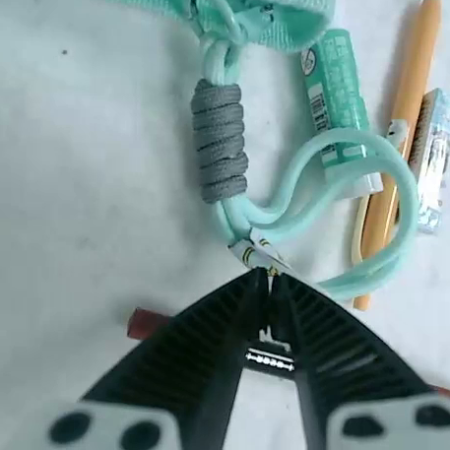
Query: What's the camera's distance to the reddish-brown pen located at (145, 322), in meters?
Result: 0.13 meters
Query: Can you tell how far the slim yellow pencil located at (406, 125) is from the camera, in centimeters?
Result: 17 centimeters
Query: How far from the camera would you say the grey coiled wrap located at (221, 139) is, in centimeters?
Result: 13 centimeters
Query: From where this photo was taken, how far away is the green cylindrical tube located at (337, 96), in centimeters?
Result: 15 centimeters
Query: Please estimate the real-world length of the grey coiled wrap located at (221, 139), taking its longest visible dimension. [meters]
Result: 0.03 meters
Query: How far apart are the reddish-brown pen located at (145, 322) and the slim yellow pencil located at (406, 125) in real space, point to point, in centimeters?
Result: 12 centimeters
